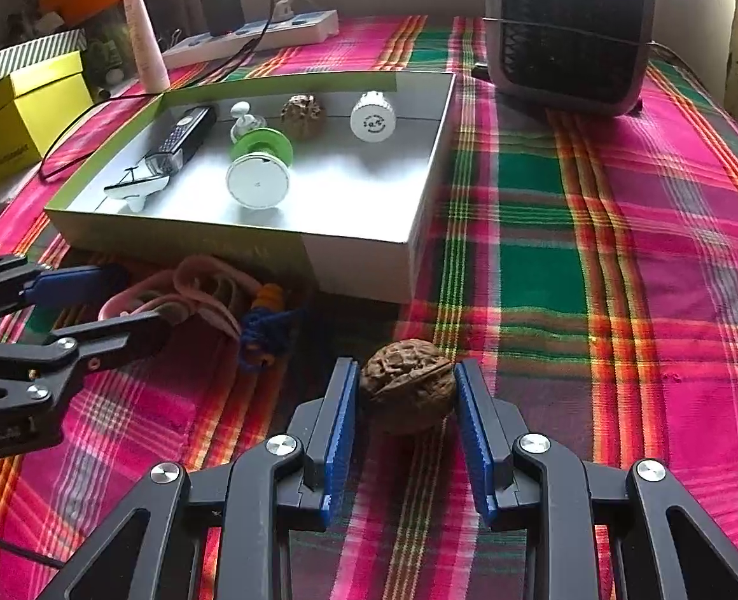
By my estimate, the grey heater at column 571, row 23 is 0.175 metres from the camera.
The distance from the camera to the pink tube at column 142, row 36 is 0.309 metres.
The z-distance from the camera to the point at column 539, row 495 is 0.067 metres.
Of the brown walnut at column 407, row 392 and the power strip at column 253, row 33, the more remote from the camera is the power strip.
The distance from the camera to the point at column 663, row 92 is 0.256 metres.
The range offset of the point at column 295, row 124 beyond the point at column 593, row 177 is 0.032 metres.
